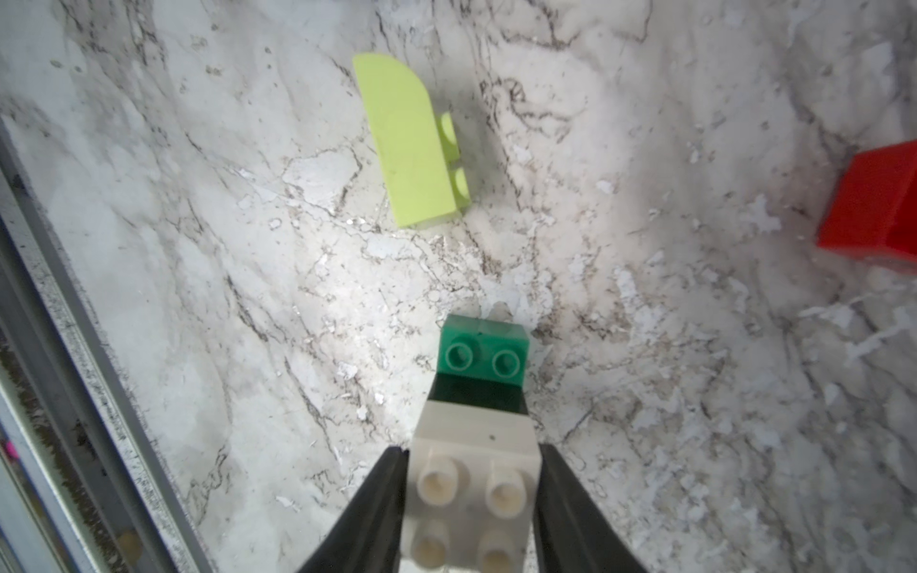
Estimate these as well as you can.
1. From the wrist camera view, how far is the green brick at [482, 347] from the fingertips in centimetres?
3.5 centimetres.
